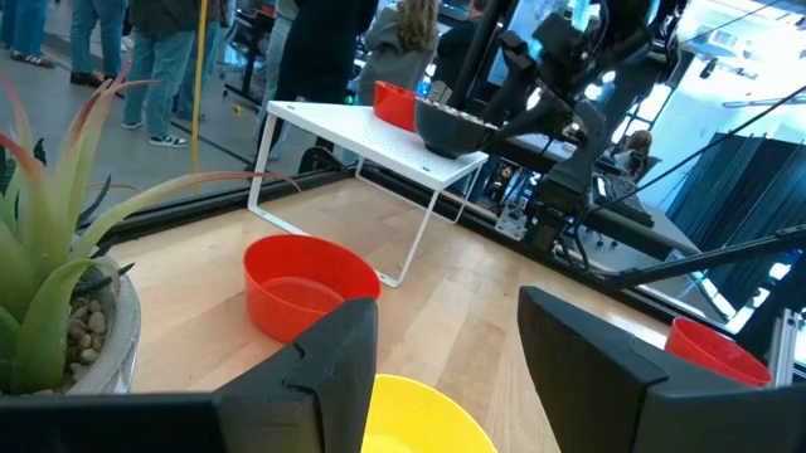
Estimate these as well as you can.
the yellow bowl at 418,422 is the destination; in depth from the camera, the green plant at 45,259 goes farther
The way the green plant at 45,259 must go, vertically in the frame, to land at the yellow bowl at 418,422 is down.
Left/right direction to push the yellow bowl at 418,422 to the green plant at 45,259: left.
